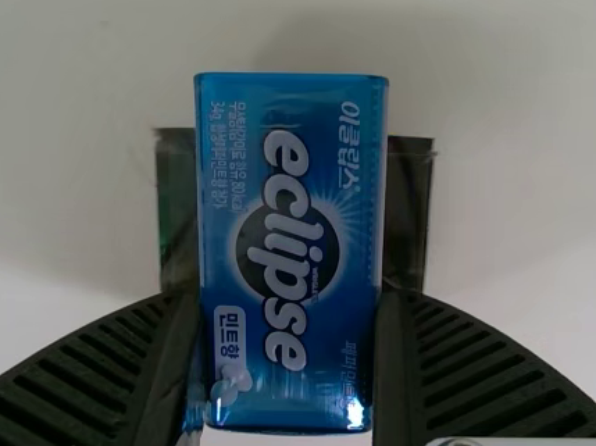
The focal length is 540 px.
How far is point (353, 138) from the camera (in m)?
0.107
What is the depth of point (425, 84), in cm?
13.1
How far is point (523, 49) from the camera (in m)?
0.130
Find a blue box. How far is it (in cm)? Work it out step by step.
Pixel: (291, 146)
Edges: (291, 74), (291, 431)
Apparent size = 431 - 74 = 357 px
Real size: about 7.4 cm
Depth = focal length * real size / apparent size = 540 * 7.4 / 357 = 11.2 cm
